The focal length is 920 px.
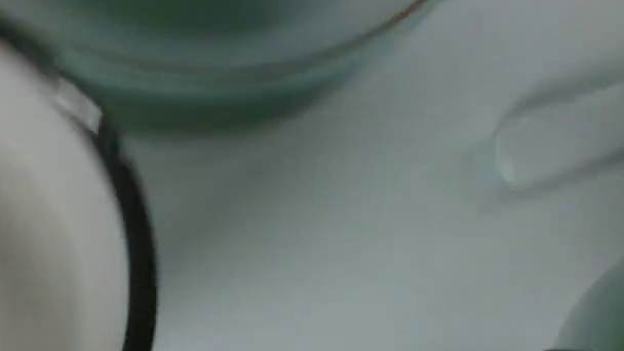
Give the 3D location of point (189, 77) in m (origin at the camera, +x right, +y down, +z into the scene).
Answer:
(-0.029, -0.023, 0.216)

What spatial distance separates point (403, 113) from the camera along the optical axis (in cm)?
24.8

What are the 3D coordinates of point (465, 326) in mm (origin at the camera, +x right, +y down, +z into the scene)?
(41, 40, 248)

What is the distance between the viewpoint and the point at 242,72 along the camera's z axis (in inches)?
8.73

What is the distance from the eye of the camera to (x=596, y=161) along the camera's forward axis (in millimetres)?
269

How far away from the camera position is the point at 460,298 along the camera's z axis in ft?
0.815

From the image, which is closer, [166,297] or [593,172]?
[166,297]

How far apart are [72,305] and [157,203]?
0.236 feet

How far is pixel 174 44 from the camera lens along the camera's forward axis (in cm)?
21.6

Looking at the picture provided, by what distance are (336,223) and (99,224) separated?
9.9 centimetres

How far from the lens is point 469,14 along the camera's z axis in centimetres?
25.9

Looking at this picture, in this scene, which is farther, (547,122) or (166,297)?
(547,122)

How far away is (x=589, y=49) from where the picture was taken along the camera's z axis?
0.272m

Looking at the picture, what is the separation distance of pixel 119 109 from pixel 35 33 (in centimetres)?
2.5

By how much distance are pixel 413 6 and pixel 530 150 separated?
0.056 metres

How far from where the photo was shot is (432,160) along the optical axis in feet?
0.821

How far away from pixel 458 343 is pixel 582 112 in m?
0.076

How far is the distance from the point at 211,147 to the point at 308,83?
2.9 cm

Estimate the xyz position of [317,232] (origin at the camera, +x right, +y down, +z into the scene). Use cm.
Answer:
(0.1, 1.5, 23.6)

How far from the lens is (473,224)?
0.252 m
